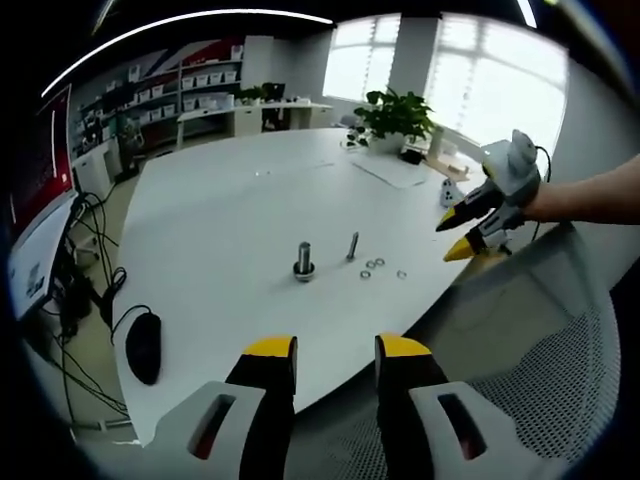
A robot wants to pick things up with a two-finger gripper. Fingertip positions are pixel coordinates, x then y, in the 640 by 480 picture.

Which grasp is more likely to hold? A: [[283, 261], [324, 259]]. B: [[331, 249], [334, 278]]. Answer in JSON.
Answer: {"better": "A", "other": "misses"}

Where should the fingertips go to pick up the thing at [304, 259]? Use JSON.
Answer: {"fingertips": [[292, 261], [315, 261]]}

